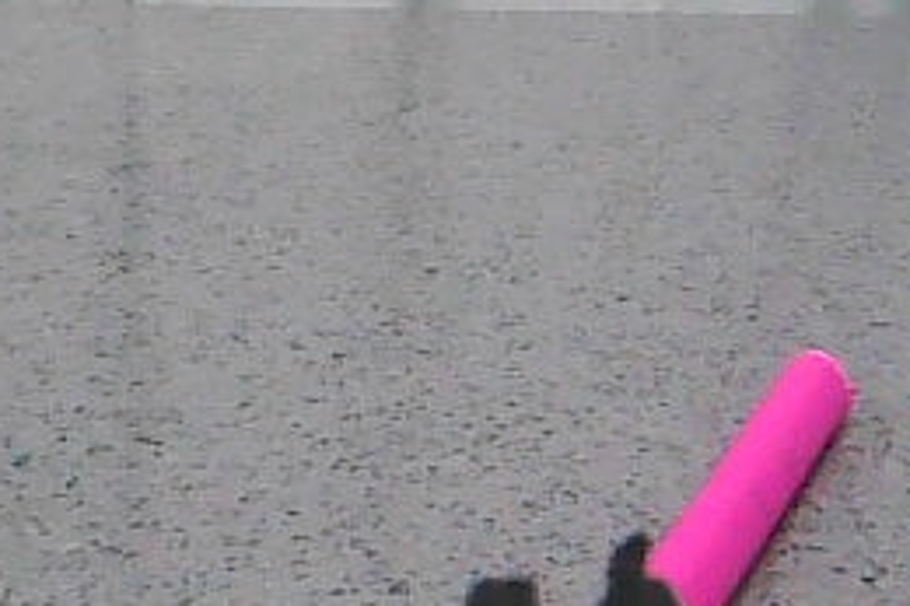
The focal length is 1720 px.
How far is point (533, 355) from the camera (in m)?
0.39
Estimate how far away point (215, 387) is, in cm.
36.6
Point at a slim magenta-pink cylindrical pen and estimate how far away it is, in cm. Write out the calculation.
Location: (747, 495)
Edges: (719, 461), (790, 513)
Size in pixels = √((790 - 719)² + (513 - 461)²) = 88 px
True size ≈ 1.6 cm
Depth = focal length × true size / size in pixels = 1720 × 1.6 / 88 = 31.3 cm
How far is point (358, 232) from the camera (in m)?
0.45
